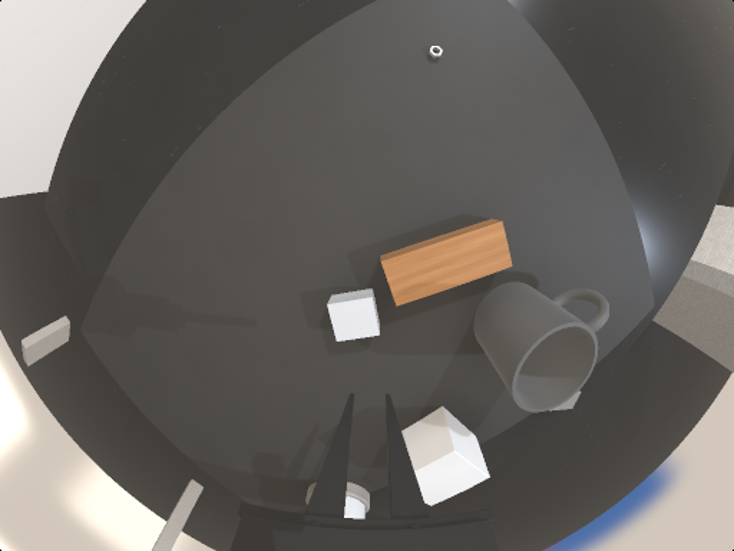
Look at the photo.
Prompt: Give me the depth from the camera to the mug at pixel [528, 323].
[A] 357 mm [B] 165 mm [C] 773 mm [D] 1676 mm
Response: [B]

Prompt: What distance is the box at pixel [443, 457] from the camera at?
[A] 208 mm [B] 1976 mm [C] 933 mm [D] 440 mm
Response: [A]

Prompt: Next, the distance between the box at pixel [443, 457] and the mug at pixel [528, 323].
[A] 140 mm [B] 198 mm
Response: [A]

